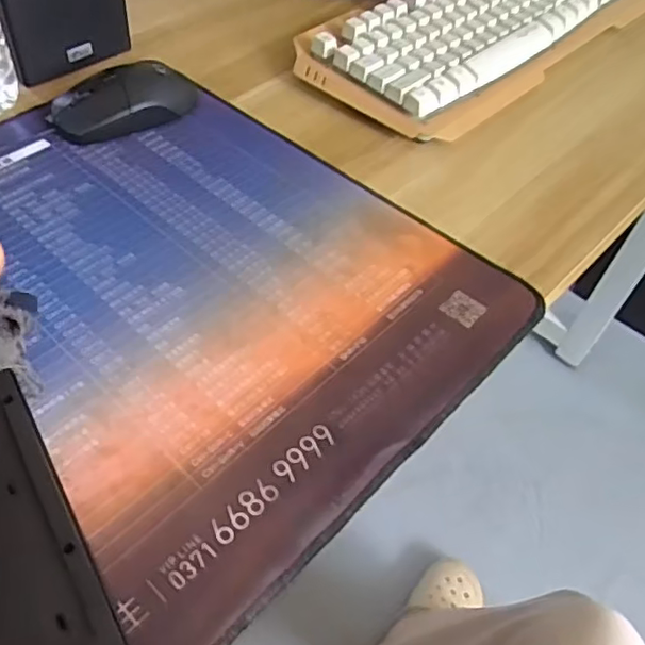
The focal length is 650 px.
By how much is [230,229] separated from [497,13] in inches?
14.02

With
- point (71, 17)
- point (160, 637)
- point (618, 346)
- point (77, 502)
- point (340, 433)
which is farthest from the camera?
point (618, 346)

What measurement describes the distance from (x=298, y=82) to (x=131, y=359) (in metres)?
0.308

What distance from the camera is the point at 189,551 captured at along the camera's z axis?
0.296 metres

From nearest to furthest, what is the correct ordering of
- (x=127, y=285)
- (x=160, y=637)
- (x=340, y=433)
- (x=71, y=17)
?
(x=160, y=637), (x=340, y=433), (x=127, y=285), (x=71, y=17)

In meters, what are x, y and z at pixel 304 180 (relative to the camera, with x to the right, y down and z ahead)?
(-0.013, -0.103, 0.474)

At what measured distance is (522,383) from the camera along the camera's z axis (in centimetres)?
132.2

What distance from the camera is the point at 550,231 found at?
463 mm

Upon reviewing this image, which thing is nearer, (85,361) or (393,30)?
(85,361)

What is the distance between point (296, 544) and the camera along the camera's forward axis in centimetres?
30.3

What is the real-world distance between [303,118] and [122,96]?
142 mm

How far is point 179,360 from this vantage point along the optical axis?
0.364m

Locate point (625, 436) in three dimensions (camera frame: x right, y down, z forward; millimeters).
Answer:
(586, 223, 1315)

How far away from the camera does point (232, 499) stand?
314 mm

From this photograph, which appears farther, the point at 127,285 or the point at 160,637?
the point at 127,285

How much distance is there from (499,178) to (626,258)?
72.8 cm

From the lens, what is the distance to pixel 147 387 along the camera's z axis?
13.76 inches

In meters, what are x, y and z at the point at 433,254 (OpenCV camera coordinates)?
(0.073, -0.045, 0.437)

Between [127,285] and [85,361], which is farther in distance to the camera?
[127,285]

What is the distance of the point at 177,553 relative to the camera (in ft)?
0.967

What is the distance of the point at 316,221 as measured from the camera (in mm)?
446

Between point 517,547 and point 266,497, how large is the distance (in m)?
0.969

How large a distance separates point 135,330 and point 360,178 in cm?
20.6
